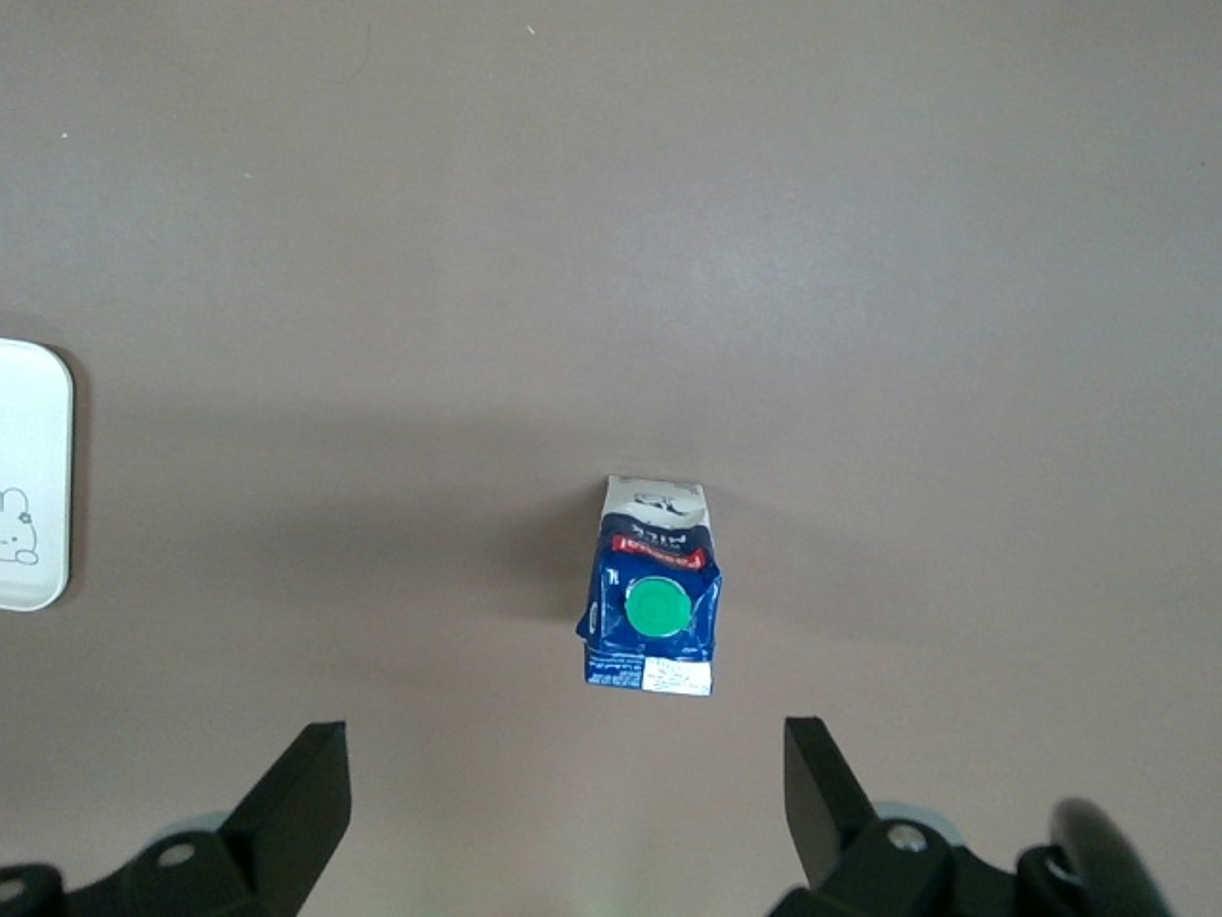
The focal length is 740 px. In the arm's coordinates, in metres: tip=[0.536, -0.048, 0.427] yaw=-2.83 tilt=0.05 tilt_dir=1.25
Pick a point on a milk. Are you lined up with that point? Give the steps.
Milk: pixel (653, 612)
Going straight down, the gripper lands at: (611, 453)
Error right in the picture ≈ 0.027 m
Error up in the picture ≈ -0.056 m
Picture right, in the arm's axes = (cos(yaw), sin(yaw)) = (cos(-2.83), sin(-2.83)) = (-0.952, -0.307)
Picture up, in the arm's axes = (-sin(yaw), cos(yaw)) = (0.307, -0.952)
Move = error right × picture right + error up × picture up = 0.027 × (-0.952, -0.307) + (-0.056) × (0.307, -0.952) = (-0.043, 0.045) m
Goal = tip + move = (0.536, -0.048) + (-0.043, 0.045) = (0.493, -0.003) m
Distance to move = √((-0.043)² + 0.045²) = 0.062 m
Lined up (within 0.02 m)? 0.062 ≥ 0.02, so no
